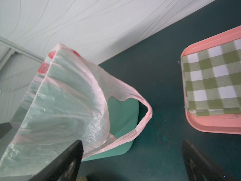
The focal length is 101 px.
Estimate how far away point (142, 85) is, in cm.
37.7
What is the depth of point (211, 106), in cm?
21.8
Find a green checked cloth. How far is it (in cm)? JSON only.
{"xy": [227, 78], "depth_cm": 21.9}
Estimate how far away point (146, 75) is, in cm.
38.3
